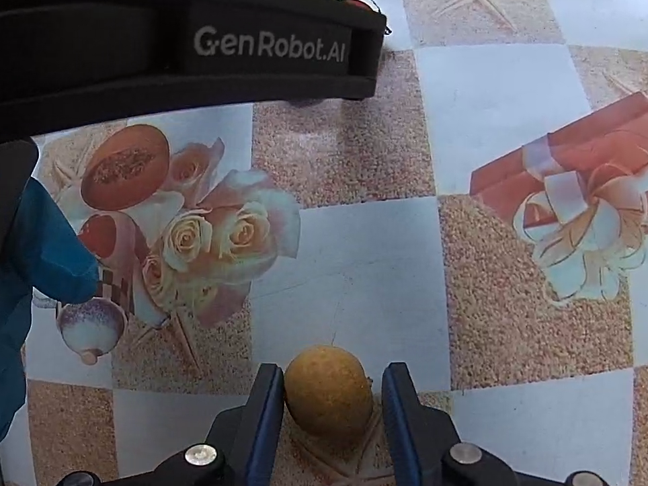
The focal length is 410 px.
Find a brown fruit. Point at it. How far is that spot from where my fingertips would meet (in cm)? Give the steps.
Where the fingertips would meet: pixel (334, 387), depth ≈ 12.9 cm
Brown fruit: pixel (327, 388), depth ≈ 10.9 cm
Forward = object depth - fingertip depth = 10.9 - 12.9 = -2.0 cm
Right of the fingertips ≈ -0.2 cm
Down from the fingertips ≈ -0.5 cm
Total distance = √(forward² + right² + down²) = √((-2.0)² + (-0.2)² + (-0.5)²) = 2.1 cm
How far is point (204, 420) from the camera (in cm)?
13.9
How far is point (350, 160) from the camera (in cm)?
14.2
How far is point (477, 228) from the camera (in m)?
0.128
